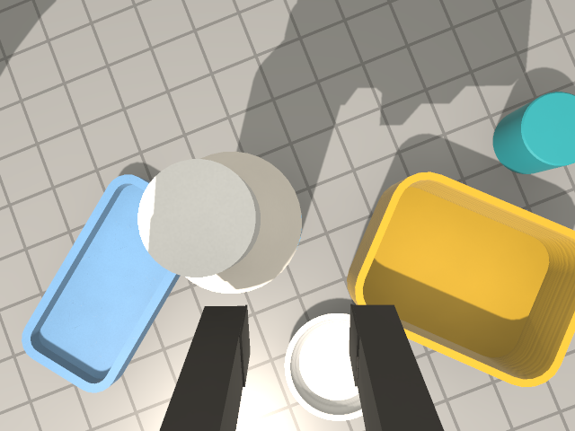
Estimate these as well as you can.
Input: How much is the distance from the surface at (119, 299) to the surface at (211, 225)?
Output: 194mm
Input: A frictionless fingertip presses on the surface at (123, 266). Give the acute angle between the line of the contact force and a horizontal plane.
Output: 90°
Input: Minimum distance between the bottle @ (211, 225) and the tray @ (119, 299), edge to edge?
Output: 10mm
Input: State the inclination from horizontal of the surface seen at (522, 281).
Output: 0°
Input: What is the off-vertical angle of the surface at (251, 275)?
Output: 22°
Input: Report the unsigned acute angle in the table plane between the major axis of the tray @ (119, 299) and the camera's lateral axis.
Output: 60°
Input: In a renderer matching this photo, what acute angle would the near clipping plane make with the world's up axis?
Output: 87°
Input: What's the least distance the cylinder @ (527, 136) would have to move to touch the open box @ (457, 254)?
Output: 30mm
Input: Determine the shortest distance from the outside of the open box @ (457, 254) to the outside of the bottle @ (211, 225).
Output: 37mm
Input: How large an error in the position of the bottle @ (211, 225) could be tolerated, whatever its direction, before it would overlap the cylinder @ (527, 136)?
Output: 130mm
